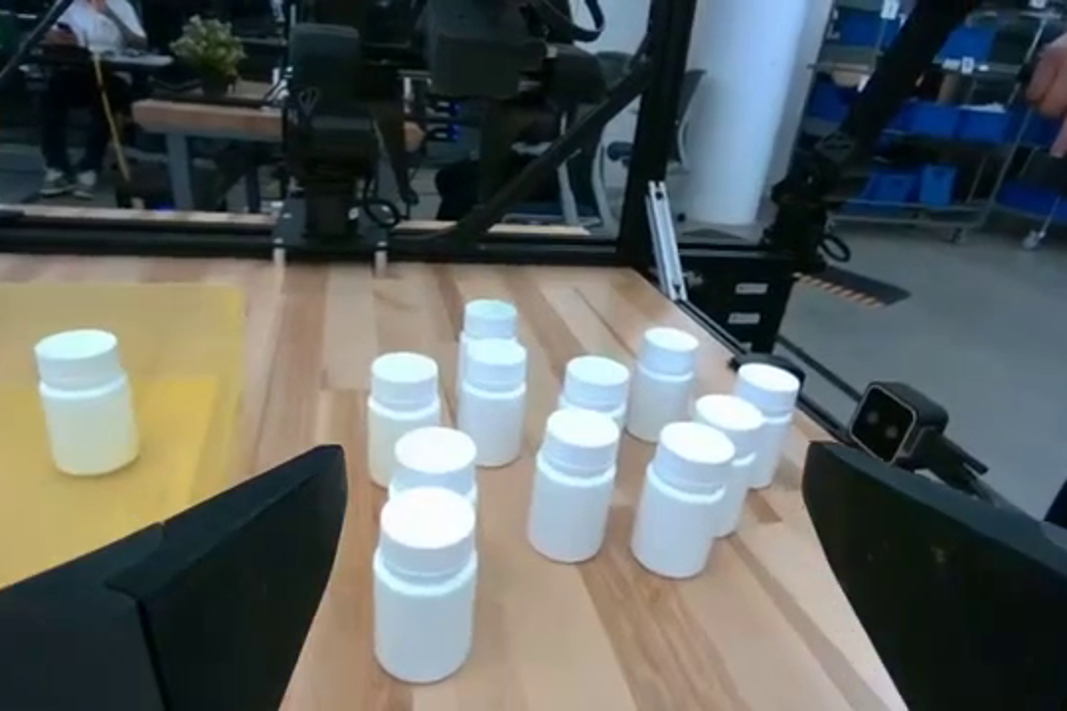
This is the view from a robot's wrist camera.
> If this photo were flipped left to right, which half would the bottle near <87, 395> appear in, right or left?
Right
> Suppose a fan blew on the bottle near <87, 395> from the side that faces away from the centre of the picture. Which way would it get pushed, left or right?
Right
